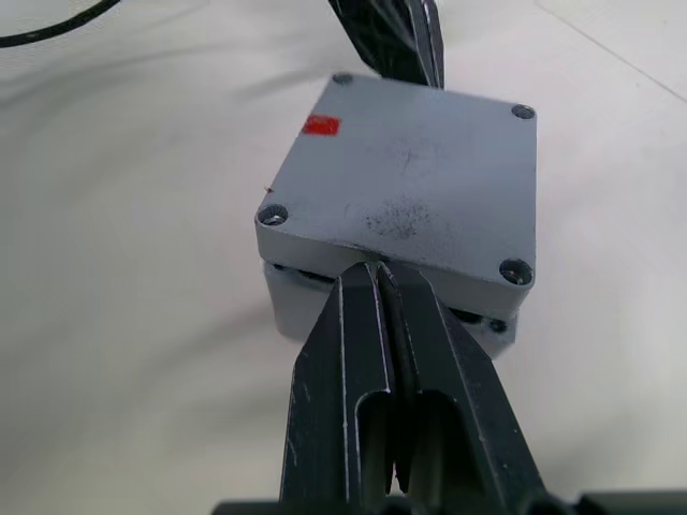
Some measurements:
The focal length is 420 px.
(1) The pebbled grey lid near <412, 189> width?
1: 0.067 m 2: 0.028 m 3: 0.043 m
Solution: 1
